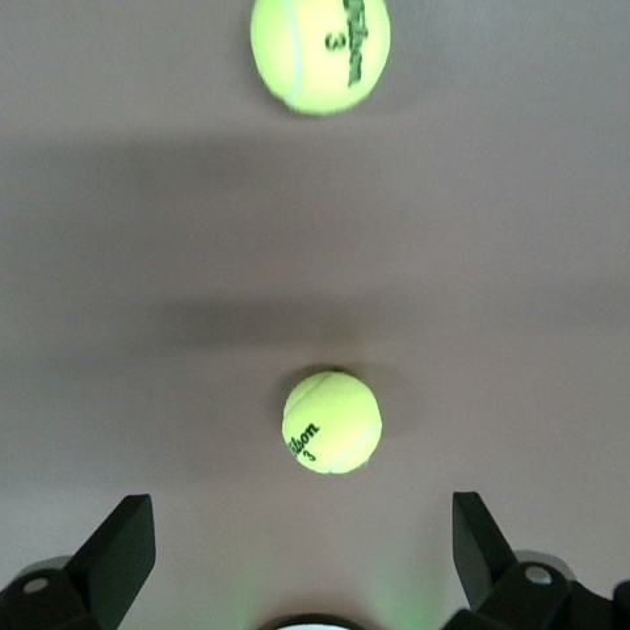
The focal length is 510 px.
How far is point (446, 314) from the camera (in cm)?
34.6
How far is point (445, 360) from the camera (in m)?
0.36
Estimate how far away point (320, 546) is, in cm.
44.9
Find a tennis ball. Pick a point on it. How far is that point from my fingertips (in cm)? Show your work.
Where the fingertips would meet: at (303, 502), depth ≈ 16.4 cm
Tennis ball: at (320, 51), depth ≈ 22.3 cm
Forward = object depth - fingertip depth = 22.3 - 16.4 = 5.9 cm
Right of the fingertips ≈ 0.4 cm
Down from the fingertips ≈ -17.7 cm
Total distance = √(forward² + right² + down²) = √(5.9² + 0.4² + (-17.7)²) = 18.7 cm
